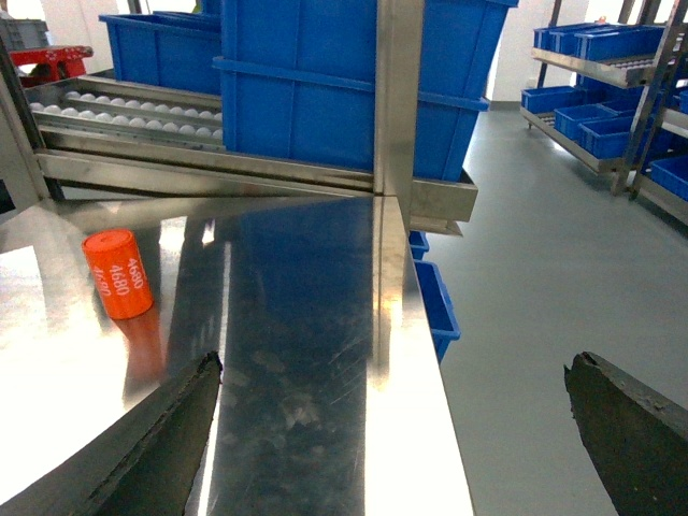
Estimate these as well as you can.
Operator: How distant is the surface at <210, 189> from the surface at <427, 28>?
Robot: Just about 44.9cm.
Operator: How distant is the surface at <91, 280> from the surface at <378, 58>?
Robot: Just about 49.6cm.
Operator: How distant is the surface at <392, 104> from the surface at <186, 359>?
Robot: Just about 48.4cm.
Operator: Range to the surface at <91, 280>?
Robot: Roughly 51.6cm from the viewpoint.
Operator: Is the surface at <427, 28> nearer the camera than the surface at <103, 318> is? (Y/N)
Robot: N
